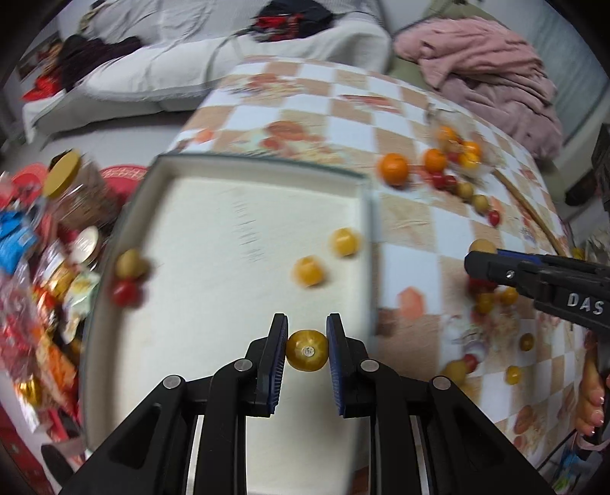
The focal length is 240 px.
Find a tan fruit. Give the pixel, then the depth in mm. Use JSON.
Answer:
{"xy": [130, 263], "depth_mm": 153}

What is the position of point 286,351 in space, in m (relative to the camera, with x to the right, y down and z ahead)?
(-0.010, 0.043, 0.105)

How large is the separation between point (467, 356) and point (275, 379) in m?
0.197

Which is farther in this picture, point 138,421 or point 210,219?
point 210,219

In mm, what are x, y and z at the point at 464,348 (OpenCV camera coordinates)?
(157, 88, 184)

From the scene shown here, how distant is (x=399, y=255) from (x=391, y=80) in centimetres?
40.9

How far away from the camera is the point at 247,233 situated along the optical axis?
0.199m

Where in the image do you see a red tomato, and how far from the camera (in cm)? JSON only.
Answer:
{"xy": [124, 292], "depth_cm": 14.7}

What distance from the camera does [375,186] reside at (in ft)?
0.801

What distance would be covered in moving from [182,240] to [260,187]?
9.0cm

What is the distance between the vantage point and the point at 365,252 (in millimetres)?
183

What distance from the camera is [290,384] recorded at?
157 mm

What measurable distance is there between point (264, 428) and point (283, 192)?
0.208 meters

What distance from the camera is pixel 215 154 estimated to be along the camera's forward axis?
7.65 inches

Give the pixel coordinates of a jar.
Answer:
[62,173]

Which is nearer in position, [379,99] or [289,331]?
[289,331]

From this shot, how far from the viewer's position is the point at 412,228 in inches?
9.01

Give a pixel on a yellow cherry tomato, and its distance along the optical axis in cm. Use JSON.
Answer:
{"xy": [307, 350], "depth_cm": 10.1}

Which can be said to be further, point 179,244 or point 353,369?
point 179,244

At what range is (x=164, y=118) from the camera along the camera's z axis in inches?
40.16

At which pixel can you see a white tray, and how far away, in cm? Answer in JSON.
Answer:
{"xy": [213, 213], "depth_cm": 20.3}

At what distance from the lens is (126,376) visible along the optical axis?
13.6 centimetres
